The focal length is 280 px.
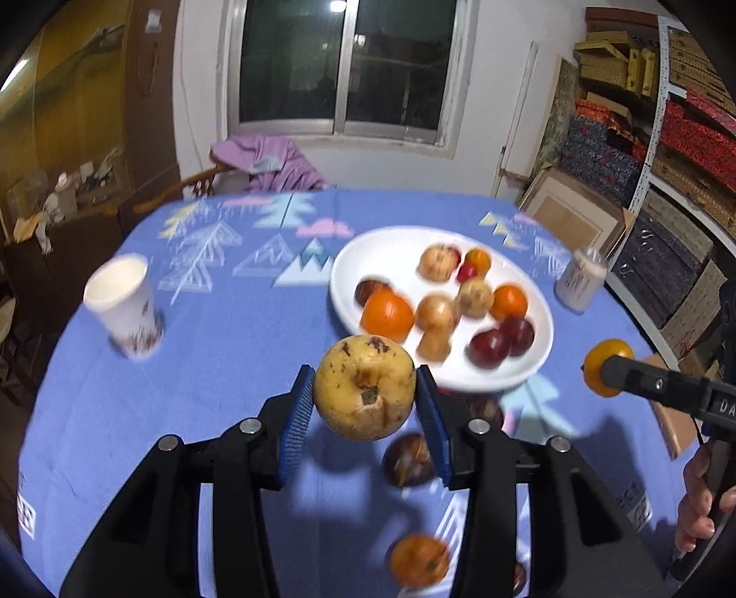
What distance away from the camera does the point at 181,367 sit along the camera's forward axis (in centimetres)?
22.2

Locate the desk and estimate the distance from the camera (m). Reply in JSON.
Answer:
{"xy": [230, 350], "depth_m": 0.247}

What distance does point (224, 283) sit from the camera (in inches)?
12.46

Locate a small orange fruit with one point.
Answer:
(419,559)

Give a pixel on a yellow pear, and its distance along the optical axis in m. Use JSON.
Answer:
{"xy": [366, 387], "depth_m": 0.101}

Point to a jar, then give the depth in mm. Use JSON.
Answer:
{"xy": [580, 281], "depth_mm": 320}

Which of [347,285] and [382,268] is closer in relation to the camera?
[347,285]

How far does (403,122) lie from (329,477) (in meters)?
1.526

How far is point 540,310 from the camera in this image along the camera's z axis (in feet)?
0.961

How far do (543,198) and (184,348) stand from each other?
1.619 meters

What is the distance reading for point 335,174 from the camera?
4.204 feet

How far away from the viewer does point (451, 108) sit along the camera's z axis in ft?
3.826

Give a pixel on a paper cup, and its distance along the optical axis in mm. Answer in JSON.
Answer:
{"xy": [124, 306], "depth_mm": 176}

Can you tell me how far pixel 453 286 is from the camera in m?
0.345

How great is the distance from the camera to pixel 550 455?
0.056 meters

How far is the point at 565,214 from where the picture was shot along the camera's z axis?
107.7 centimetres

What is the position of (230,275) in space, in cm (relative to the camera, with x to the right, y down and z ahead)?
(-16.8, -3.4, 32.9)

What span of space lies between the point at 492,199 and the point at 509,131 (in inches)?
38.31

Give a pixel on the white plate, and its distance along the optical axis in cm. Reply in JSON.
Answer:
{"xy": [382, 249], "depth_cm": 36.2}

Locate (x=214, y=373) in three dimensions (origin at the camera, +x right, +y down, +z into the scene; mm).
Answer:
(-135, 63, 225)

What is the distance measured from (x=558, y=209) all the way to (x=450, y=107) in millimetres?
761

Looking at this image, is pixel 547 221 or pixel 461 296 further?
pixel 547 221

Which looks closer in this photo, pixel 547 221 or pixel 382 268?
pixel 382 268
